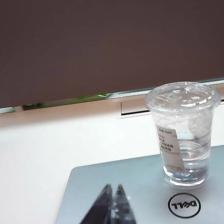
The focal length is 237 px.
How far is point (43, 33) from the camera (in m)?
0.688
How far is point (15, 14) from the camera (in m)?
0.667
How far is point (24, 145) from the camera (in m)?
0.551
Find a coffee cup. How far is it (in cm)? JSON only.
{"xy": [184, 132], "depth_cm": 30.8}
